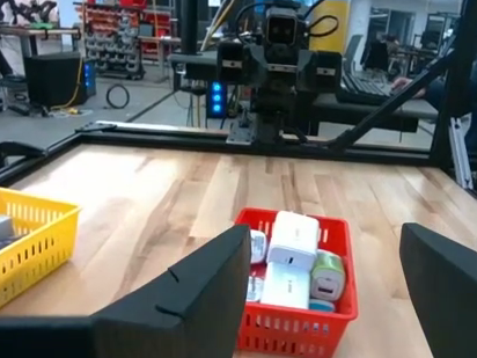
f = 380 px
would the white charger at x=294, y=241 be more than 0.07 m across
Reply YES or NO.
NO.
